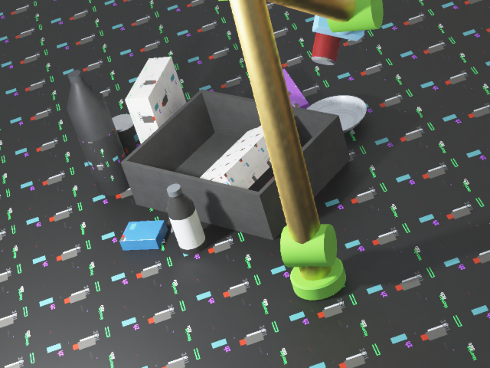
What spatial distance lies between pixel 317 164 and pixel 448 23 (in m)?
0.679

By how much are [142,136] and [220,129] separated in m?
0.201

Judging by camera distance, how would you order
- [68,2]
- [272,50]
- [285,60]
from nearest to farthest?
1. [272,50]
2. [285,60]
3. [68,2]

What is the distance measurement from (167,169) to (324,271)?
0.637 metres

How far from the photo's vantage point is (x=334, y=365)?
278.9 cm

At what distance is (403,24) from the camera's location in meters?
3.742

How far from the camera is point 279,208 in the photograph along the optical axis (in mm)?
3149

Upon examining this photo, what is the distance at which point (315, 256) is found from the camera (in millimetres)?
2899

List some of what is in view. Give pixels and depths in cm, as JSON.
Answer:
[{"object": "box", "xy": [143, 235], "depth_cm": 324.2}]

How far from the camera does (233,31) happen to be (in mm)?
3944

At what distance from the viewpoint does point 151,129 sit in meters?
3.426

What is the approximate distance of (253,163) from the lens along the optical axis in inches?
127.12

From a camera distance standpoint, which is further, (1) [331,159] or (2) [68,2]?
(2) [68,2]

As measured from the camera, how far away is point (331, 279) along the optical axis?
115.77 inches

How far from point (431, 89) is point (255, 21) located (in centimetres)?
90.4

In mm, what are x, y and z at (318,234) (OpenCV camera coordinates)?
(144, 98, 2898)

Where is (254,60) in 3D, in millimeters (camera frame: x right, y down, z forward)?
(17, -225, 2709)

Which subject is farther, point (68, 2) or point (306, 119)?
point (68, 2)
